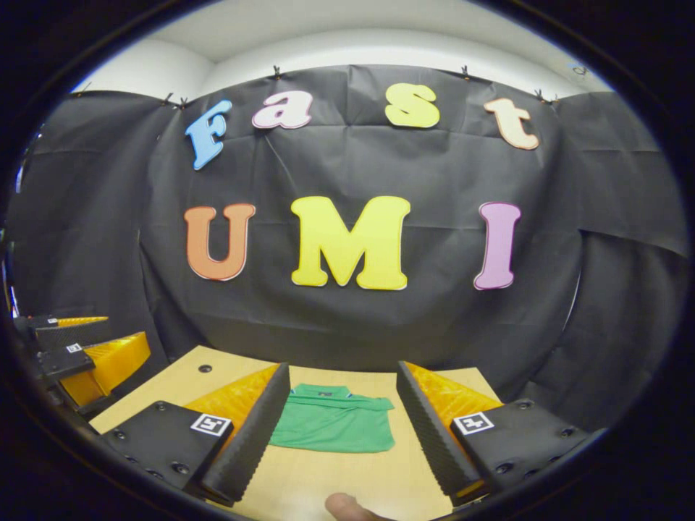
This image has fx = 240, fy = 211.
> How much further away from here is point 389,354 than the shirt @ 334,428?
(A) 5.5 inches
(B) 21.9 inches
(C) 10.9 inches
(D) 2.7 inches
C
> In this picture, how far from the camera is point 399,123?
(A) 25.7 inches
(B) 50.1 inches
A
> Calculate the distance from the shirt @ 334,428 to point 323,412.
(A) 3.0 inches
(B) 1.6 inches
A
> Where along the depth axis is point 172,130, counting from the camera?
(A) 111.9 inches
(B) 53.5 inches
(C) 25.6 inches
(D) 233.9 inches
C
